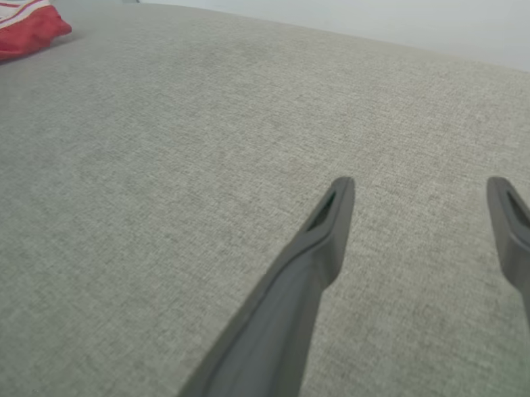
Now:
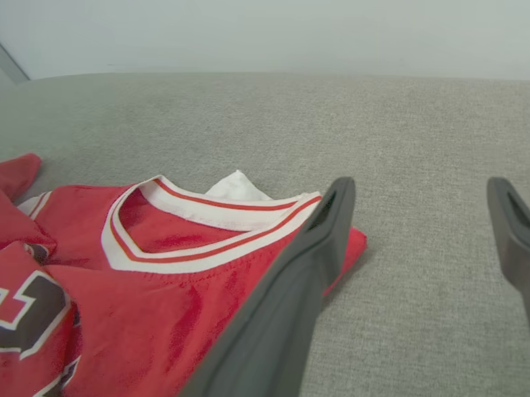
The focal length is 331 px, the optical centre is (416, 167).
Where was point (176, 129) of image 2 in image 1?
[259, 88]
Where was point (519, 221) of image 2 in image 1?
on the gripper
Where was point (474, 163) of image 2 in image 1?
out of view
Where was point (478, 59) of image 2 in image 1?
out of view
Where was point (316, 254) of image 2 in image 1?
on the gripper
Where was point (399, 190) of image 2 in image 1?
out of view
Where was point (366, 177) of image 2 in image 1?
out of view
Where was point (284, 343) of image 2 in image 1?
on the gripper
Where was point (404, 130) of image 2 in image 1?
out of view
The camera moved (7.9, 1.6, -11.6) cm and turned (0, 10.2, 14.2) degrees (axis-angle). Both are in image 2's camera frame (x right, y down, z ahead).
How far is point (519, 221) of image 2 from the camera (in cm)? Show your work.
In image 1: it moves with the camera, so can't triangulate
Depth by eye ≈ 8.5 cm
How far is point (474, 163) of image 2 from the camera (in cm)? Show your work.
In image 1: out of view, so can't triangulate
Depth by eye ≈ 27.3 cm
